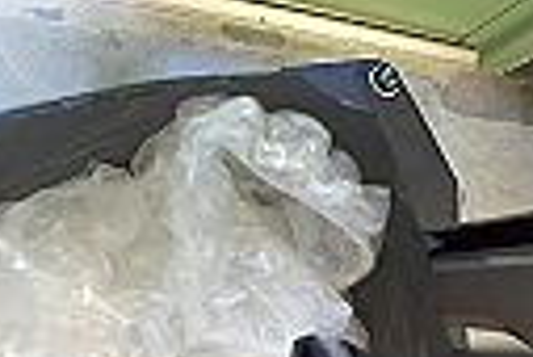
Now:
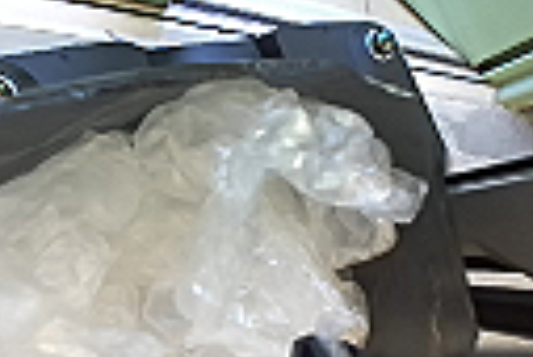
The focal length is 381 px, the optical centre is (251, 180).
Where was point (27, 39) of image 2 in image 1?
[40, 93]
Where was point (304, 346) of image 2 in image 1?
on the gripper
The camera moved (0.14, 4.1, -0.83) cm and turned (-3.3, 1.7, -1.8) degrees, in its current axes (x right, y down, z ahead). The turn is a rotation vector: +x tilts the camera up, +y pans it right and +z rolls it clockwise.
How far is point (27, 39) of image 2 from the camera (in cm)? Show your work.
Same point in image 1: (40, 93)
Lens distortion: small
With the camera's turn undone = (40, 93) rotated by (3.3, -1.7, 1.8) degrees = (25, 61)
Parallax in y = 61 - 39 = 22 px
Pixels from centre = 61 - 180 = -119 px
Depth = (focal length * move down - pixels from centre * move ahead) / parallax = (381 * 4.1 - (-119) * (-0.83)) / 22 = (1562.1 - 98.77) / 22 = 1463.33 / 22 = 66.5 cm
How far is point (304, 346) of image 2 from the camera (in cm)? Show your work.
Same point in image 1: it moves with the camera, so can't triangulate
Depth by eye ≈ 10.9 cm
